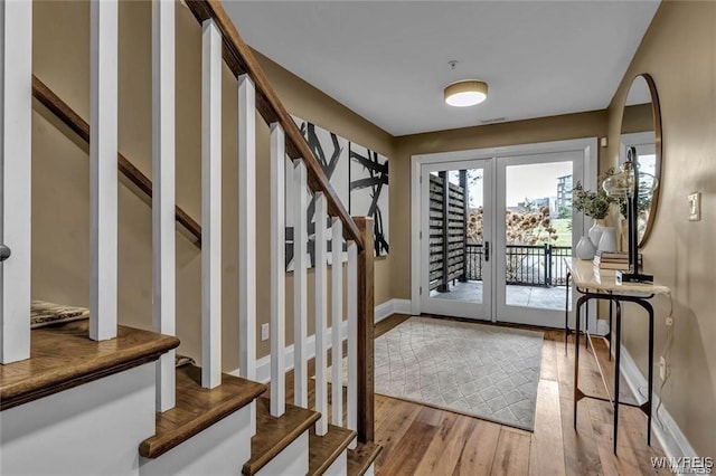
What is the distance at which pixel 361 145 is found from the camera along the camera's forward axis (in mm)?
4004

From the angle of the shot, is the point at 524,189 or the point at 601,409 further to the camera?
the point at 524,189

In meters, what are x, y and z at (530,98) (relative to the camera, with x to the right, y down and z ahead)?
(1.68, -1.36, 3.46)

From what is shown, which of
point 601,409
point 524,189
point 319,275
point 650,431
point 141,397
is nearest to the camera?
point 141,397

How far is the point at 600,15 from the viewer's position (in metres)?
2.15

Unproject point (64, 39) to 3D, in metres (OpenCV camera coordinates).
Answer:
(-1.29, -0.87, 1.55)

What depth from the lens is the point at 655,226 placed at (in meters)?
2.19

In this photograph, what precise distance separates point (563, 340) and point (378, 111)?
308 cm

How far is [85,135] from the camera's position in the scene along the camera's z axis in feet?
4.86

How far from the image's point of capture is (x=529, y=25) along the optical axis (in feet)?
7.39

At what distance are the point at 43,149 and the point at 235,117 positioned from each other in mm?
1101

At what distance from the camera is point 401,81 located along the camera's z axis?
3.08 meters

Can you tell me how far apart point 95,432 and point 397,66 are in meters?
2.89

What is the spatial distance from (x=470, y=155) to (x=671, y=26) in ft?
8.14

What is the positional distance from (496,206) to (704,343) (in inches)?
113

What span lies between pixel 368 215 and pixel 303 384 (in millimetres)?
2976

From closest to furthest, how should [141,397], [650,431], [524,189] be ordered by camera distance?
[141,397] < [650,431] < [524,189]

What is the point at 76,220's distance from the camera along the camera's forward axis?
1.58 metres

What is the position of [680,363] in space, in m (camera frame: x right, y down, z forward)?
(1.60, 0.62, 1.76)

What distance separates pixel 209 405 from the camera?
2.75ft

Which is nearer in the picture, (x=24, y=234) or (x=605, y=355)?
(x=24, y=234)

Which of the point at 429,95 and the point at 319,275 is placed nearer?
the point at 319,275

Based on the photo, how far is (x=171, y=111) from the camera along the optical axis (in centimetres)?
79
